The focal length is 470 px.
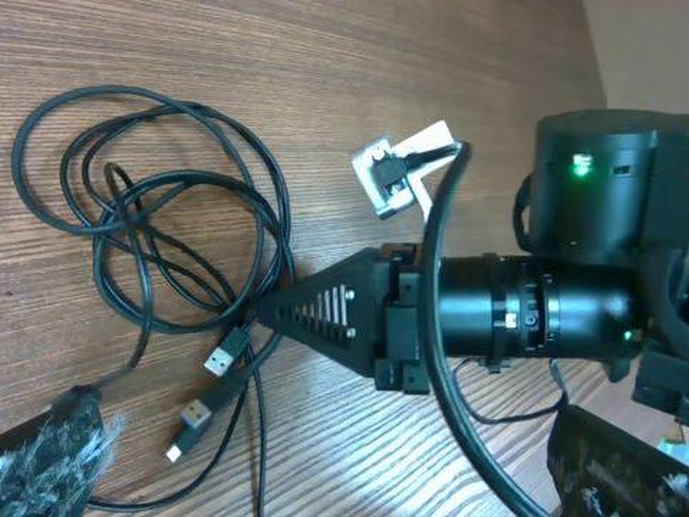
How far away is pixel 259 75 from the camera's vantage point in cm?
32.3

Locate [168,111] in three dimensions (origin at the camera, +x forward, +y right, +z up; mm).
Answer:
(273, -105, 87)

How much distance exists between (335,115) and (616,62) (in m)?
0.602

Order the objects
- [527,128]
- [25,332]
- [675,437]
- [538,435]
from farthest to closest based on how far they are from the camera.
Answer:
[675,437] → [527,128] → [538,435] → [25,332]

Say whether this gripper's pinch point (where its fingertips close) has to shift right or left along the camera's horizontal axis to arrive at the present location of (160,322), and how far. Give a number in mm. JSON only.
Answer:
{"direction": "left", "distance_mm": 98}

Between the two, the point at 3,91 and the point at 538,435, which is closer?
the point at 3,91

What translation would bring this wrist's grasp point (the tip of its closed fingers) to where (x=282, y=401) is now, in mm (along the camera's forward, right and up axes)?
(202, -37, -58)

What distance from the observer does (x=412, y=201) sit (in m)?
0.241

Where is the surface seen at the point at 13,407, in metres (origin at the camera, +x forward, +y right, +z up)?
(0.207, -0.151, -0.068)

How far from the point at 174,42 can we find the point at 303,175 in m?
0.118

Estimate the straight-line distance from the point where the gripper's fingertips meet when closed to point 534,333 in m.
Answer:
0.162

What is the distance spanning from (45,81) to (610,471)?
28.4 centimetres

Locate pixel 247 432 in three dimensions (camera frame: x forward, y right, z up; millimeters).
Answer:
(279, -59, -105)

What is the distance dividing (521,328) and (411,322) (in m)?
0.054

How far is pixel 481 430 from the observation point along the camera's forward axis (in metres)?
0.425

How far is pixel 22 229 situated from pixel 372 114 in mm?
270

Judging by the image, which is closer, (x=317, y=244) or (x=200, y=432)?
(x=200, y=432)

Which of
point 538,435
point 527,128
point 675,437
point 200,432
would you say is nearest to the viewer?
point 200,432

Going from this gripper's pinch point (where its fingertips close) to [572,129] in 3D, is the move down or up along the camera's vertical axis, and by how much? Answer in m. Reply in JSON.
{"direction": "up", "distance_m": 0.088}

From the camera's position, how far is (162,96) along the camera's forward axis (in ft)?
0.884

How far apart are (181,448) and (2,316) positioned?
0.109 m

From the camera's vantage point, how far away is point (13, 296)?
8.38 inches

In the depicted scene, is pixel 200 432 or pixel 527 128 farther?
pixel 527 128

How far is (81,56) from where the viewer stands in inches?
9.77

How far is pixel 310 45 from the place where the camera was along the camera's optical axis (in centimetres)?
35.8

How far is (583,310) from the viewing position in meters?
0.218

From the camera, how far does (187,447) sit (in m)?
0.247
